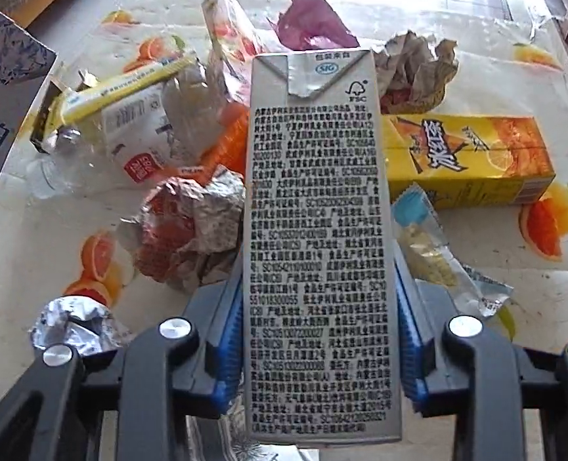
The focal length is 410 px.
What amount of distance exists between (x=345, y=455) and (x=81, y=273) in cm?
20.9

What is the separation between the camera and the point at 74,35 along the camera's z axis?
1.141 m

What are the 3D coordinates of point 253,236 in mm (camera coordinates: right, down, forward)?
(-7, 2, 98)

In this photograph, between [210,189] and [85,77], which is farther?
[85,77]

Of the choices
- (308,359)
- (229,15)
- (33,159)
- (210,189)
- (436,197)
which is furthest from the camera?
(33,159)

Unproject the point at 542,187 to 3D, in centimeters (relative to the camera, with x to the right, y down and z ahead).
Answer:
(17.6, -2.2, 23.5)

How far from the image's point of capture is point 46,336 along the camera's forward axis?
0.197m

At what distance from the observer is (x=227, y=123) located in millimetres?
247

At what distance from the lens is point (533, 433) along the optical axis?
7.43 inches

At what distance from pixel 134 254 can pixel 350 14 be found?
0.326 meters

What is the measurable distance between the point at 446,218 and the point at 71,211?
0.917 feet

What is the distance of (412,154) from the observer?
0.241 meters

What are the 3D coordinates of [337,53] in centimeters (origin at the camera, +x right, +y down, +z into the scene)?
(1.5, -5.1, 10.9)

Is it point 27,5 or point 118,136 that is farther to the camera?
point 27,5

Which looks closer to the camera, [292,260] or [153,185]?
[292,260]

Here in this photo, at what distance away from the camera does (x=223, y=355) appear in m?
0.079

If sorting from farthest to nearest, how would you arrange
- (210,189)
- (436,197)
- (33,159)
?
(33,159)
(436,197)
(210,189)

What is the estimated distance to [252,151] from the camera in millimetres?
103

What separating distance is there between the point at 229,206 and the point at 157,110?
0.351 ft

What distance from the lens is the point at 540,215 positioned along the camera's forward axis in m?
0.252

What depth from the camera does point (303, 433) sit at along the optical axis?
0.277 ft

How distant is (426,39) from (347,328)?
24.9 centimetres

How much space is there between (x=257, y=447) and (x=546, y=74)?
1.293 feet
